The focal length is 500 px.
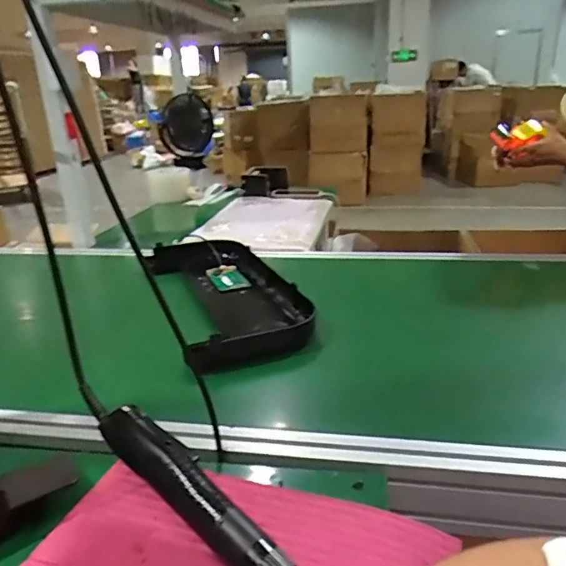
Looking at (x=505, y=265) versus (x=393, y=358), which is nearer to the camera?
(x=393, y=358)

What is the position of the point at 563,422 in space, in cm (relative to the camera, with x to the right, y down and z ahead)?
(42.1, 20.8, 74.5)

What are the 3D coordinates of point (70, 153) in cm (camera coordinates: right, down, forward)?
(-48.1, -29.4, 112.8)

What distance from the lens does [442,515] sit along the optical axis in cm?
49.3

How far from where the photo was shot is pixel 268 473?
489 mm

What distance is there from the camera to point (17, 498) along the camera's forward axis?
1.341 feet

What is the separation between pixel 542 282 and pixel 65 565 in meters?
0.980

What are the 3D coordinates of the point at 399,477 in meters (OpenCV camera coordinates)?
(0.114, 0.190, 0.486)

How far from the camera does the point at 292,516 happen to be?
418mm

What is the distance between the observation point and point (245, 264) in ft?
3.339

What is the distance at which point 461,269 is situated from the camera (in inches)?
41.32

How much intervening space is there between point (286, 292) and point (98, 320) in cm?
70.0

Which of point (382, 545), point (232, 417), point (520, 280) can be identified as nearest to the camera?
point (382, 545)

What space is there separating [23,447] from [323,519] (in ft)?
1.156

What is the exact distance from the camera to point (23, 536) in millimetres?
423

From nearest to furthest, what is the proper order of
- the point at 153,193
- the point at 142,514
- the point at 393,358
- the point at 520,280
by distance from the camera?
the point at 142,514, the point at 393,358, the point at 520,280, the point at 153,193

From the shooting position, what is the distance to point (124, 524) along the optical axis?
0.418 m

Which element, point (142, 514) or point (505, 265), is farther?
point (505, 265)

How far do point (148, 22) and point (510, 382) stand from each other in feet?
3.263

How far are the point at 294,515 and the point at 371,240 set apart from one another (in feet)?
6.105

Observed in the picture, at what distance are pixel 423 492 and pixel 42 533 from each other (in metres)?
0.351

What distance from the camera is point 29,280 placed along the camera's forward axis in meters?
1.304

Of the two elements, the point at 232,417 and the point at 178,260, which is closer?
the point at 232,417
